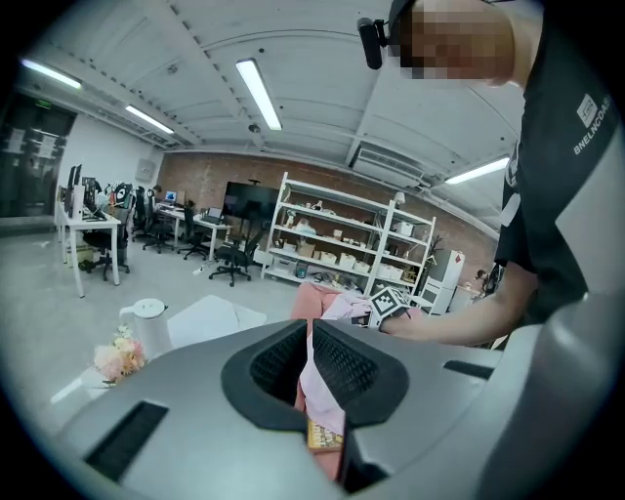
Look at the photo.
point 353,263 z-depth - 2.82 m
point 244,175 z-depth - 3.47 m
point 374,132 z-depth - 2.08 m
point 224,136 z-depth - 3.06 m
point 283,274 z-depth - 2.94 m
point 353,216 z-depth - 3.41 m
